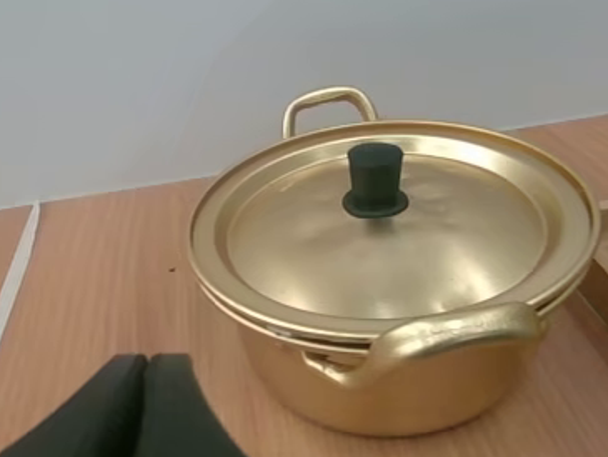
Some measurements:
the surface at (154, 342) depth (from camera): 33.8 cm
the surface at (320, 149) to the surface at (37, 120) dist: 22.9 cm
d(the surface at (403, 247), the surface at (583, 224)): 6.9 cm
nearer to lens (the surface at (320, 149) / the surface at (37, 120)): The surface at (320, 149)
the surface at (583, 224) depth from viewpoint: 26.3 cm
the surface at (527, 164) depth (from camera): 30.7 cm
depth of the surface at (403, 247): 26.0 cm
